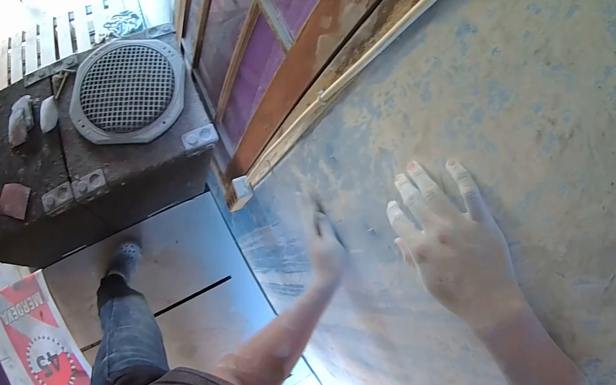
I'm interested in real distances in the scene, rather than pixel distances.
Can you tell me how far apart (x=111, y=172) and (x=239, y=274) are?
0.738 metres

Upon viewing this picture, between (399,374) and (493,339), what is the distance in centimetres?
43.9

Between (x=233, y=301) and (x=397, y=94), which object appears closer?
(x=397, y=94)

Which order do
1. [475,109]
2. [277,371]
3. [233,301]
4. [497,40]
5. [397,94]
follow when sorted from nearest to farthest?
[497,40] < [475,109] < [397,94] < [277,371] < [233,301]

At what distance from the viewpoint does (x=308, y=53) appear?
0.411m

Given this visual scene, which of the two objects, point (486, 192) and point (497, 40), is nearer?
point (497, 40)

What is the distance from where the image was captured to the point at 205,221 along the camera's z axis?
4.271 ft

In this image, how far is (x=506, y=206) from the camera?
0.832 feet

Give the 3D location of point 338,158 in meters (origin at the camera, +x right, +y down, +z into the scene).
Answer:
(0.044, -0.048, 0.461)

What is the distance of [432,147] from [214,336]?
1.149 m

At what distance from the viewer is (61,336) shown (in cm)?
93.3

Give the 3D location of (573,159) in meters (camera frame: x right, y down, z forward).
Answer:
(0.198, -0.023, 0.180)

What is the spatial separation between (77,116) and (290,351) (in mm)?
753

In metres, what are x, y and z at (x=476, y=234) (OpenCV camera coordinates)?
(0.151, 0.039, 0.261)

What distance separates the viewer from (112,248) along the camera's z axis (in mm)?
1131

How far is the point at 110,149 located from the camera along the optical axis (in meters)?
0.701

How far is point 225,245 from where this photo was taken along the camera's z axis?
130.7 cm

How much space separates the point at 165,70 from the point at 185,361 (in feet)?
3.225

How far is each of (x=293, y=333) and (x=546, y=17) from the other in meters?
0.480

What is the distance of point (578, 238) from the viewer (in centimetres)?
19.5

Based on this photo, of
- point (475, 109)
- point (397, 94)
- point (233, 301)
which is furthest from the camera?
point (233, 301)

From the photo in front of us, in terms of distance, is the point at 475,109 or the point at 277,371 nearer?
the point at 475,109

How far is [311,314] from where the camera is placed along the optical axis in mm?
475
